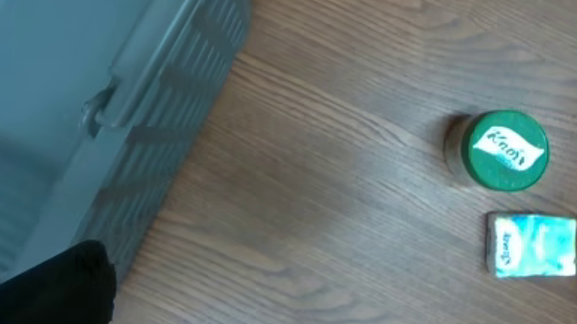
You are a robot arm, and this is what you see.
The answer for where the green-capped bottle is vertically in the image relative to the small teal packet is up.
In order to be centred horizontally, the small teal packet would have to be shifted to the left.
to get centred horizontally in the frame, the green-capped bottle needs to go left.
